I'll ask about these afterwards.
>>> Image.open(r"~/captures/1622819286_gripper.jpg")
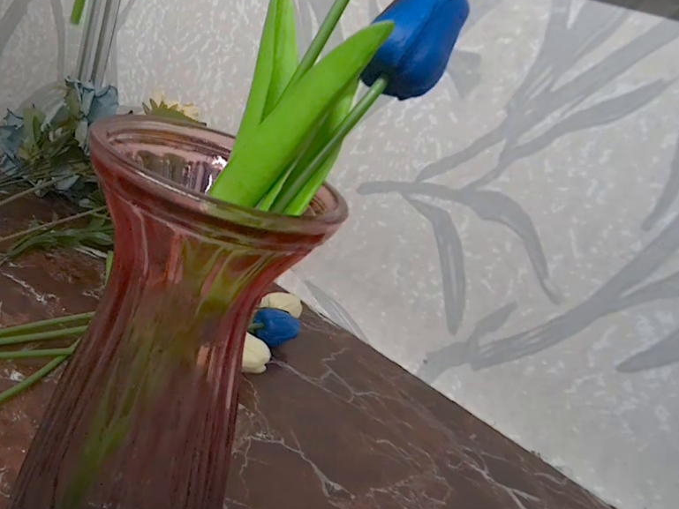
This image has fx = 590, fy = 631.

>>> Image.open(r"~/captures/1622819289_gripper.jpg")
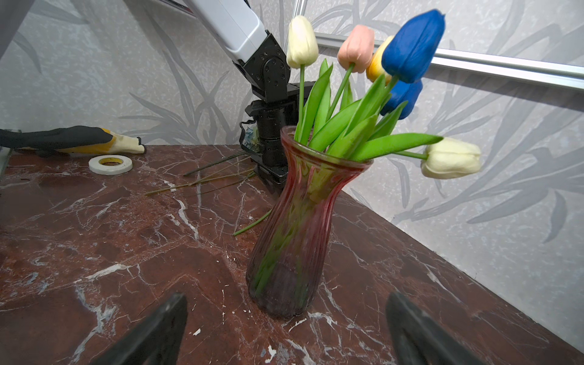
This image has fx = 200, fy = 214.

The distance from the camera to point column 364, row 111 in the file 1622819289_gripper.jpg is 19 centimeters.
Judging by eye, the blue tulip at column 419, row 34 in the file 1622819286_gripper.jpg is 24 centimeters from the camera.
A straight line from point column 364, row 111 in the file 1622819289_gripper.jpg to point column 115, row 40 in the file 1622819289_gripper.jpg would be 65 centimeters long.
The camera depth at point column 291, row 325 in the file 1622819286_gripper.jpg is 57 centimeters.
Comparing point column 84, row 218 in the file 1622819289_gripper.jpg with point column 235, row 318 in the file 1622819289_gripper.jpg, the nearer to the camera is point column 235, row 318 in the file 1622819289_gripper.jpg.
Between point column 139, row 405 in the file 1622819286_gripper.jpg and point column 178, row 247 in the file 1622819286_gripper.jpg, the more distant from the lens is point column 139, row 405 in the file 1622819286_gripper.jpg.
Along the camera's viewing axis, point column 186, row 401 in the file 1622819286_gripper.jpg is 22 centimeters out.
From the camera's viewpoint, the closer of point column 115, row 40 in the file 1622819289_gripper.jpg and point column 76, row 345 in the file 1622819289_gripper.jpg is point column 76, row 345 in the file 1622819289_gripper.jpg.
